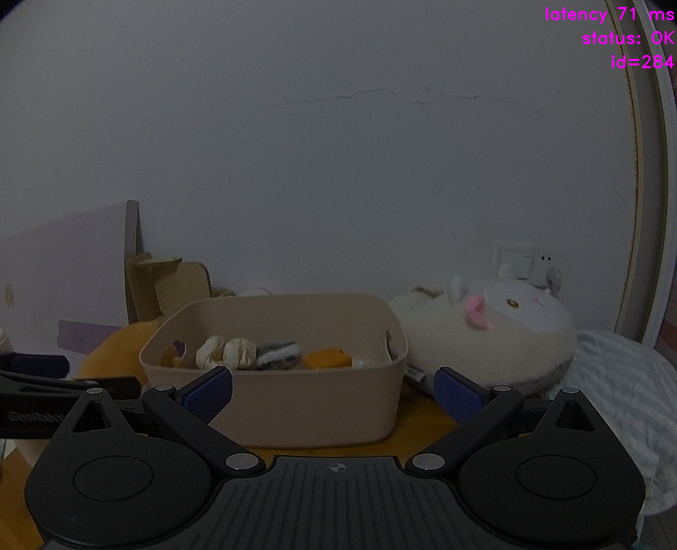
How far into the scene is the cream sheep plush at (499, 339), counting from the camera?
32.2 centimetres
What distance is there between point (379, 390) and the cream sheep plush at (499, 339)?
15.2 centimetres
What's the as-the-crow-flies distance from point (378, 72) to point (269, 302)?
46.1 centimetres
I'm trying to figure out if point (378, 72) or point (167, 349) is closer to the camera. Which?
point (167, 349)
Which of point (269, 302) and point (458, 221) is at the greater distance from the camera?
point (458, 221)
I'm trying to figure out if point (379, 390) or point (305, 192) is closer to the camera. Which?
point (379, 390)
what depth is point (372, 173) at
54.9 centimetres
